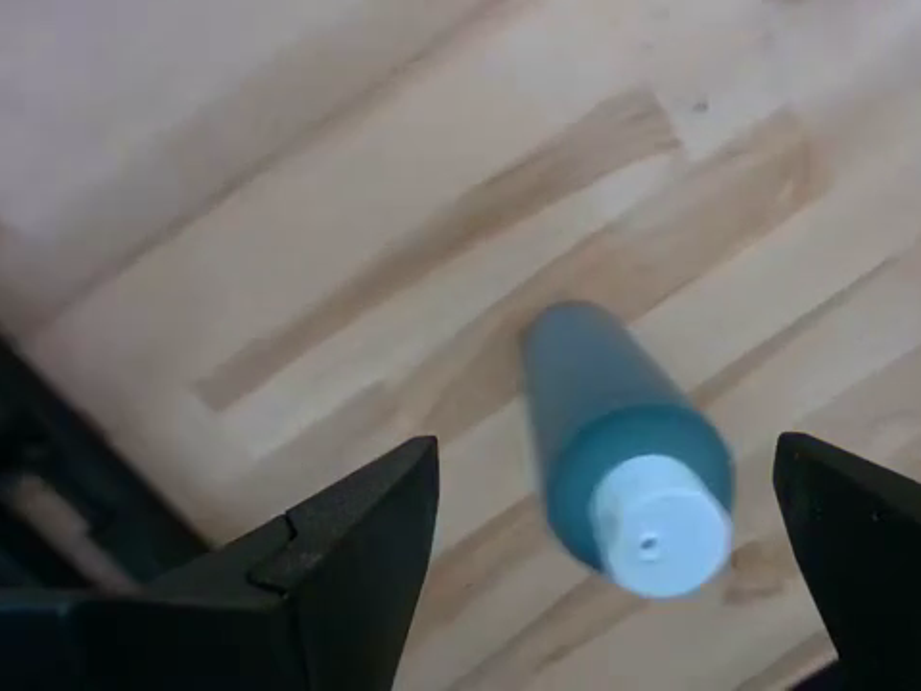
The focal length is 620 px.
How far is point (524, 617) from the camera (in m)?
0.325
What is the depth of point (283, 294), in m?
0.270
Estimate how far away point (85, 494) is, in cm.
26.5
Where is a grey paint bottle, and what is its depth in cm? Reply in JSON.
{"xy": [634, 457], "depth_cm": 14.7}
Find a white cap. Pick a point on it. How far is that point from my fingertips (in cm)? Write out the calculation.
Where the fingertips would meet: pixel (610, 460), depth ≈ 11.0 cm
White cap: pixel (659, 517), depth ≈ 13.5 cm
Ahead = object depth - fingertip depth = 13.5 - 11.0 = 2.5 cm
Right of the fingertips ≈ 1.3 cm
Down from the fingertips ≈ 1.7 cm
Total distance = sqrt(ahead^2 + right^2 + down^2) = sqrt(2.5^2 + 1.3^2 + 1.7^2) = 3.3 cm
